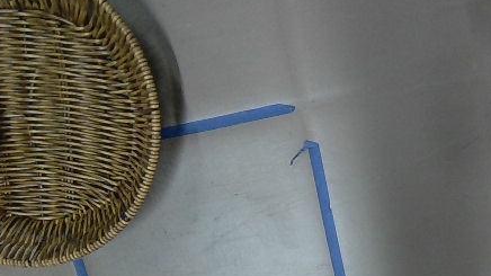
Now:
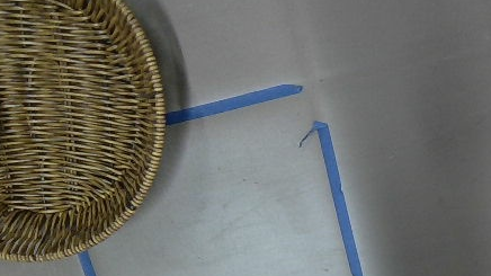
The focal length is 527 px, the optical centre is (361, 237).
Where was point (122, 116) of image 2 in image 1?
[119, 129]
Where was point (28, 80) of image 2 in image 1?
[30, 91]
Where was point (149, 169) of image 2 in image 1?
[143, 182]
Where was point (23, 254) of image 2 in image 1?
[19, 259]
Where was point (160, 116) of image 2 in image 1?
[156, 132]
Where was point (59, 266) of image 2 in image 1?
[54, 272]
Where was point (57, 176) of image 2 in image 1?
[55, 184]
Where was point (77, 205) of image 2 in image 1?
[73, 213]
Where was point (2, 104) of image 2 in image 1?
[4, 113]
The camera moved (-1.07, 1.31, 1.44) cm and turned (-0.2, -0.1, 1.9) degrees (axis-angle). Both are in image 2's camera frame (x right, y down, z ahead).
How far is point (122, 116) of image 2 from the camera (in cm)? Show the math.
In image 1: (119, 129)
Lens distortion: small
With the camera's turn undone = (119, 129) rotated by (0.2, 0.1, -1.9) degrees = (116, 135)
Parallax in y = 135 - 116 = 19 px
Pixels from centre = 135 - 237 = -102 px
Depth = (focal length · move down - pixels from centre · move ahead) / parallax = (527 · 1.31 - (-102) · 1.44) / 19 = (690.37 - (-146.88)) / 19 = 837.25 / 19 = 44.1 cm
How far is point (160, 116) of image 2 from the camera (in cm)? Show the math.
In image 1: (156, 132)
Lens distortion: small
With the camera's turn undone = (156, 132) rotated by (0.2, 0.1, -1.9) degrees = (154, 137)
Parallax in y = 137 - 116 = 21 px
Pixels from centre = 137 - 237 = -100 px
Depth = (focal length · move down - pixels from centre · move ahead) / parallax = (527 · 1.31 - (-100) · 1.44) / 21 = (690.37 - (-144)) / 21 = 834.37 / 21 = 39.7 cm
